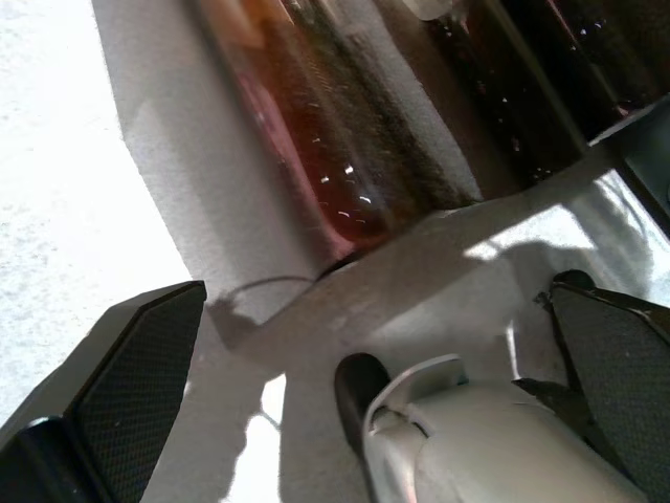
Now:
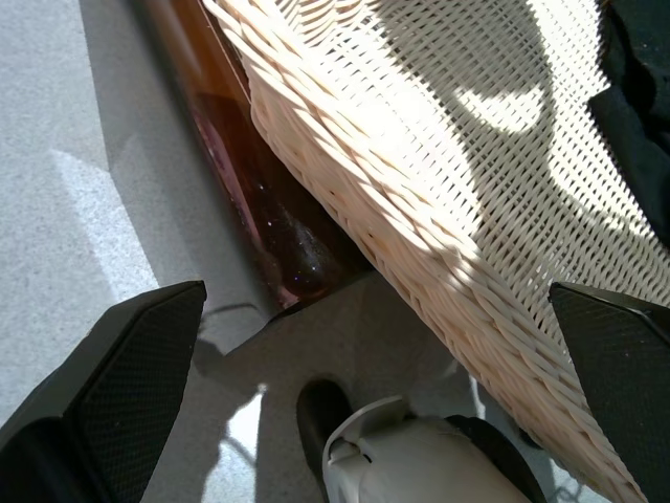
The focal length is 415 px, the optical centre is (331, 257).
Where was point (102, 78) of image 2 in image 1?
[110, 41]
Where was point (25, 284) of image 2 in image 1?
[44, 262]
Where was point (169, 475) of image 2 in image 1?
[202, 455]
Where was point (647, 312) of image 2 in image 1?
on the gripper
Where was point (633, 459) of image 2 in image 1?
on the gripper
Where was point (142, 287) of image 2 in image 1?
[165, 262]
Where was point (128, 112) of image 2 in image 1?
[140, 77]
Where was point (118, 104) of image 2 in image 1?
[129, 69]
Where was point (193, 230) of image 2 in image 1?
[214, 199]
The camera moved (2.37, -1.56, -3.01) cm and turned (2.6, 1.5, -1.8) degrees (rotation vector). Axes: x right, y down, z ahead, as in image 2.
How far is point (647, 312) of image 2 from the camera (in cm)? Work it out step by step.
In image 1: it moves with the camera, so can't triangulate
Estimated depth ≈ 7.5 cm
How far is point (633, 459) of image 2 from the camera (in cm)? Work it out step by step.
In image 1: it moves with the camera, so can't triangulate
Estimated depth ≈ 8.0 cm
